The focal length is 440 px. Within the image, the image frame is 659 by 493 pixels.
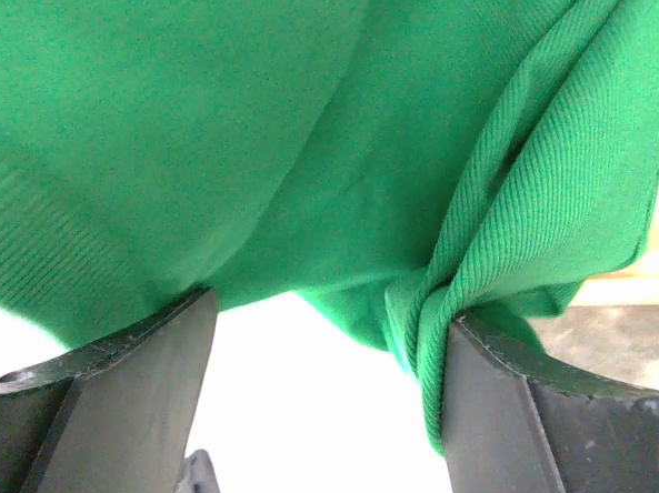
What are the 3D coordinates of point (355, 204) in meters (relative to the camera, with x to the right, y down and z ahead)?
(0.009, -0.014, 0.149)

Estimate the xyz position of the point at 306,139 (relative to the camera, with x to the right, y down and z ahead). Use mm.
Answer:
(-7, -32, 129)

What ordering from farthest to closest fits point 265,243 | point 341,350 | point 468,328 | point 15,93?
point 341,350, point 265,243, point 468,328, point 15,93

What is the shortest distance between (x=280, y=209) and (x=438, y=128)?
0.056m

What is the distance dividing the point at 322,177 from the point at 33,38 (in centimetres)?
8.0

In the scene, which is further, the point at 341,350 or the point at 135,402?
the point at 341,350

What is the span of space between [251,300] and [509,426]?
0.103m

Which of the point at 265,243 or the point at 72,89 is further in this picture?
the point at 265,243

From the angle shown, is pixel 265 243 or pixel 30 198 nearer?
pixel 30 198

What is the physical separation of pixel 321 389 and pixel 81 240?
31.3cm

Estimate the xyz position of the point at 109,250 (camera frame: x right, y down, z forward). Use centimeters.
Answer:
(-5.4, 0.1, 10.7)

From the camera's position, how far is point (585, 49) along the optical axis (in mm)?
113

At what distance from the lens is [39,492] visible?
0.065 meters

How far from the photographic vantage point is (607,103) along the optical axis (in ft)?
0.364

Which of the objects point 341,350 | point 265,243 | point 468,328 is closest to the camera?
point 468,328

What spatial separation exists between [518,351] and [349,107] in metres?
0.081

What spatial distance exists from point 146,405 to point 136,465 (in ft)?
0.039

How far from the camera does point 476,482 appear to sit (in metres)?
0.090

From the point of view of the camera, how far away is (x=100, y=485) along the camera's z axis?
7.8cm

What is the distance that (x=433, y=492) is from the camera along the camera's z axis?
0.966ft

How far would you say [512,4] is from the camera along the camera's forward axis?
0.115 meters

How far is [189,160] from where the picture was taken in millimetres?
108

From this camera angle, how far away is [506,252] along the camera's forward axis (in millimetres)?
114
